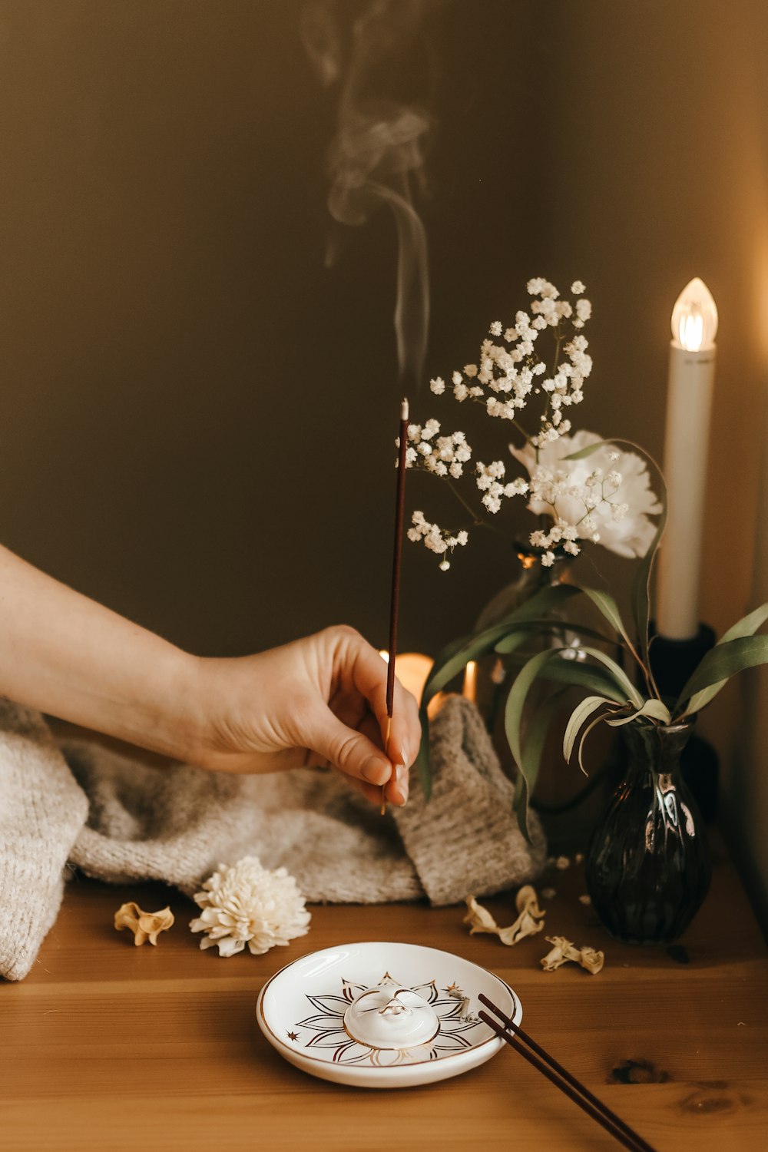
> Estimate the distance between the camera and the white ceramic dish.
80.2cm
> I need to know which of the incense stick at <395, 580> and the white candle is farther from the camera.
The white candle
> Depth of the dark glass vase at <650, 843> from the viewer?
82.6cm
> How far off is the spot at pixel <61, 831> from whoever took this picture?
86.7cm
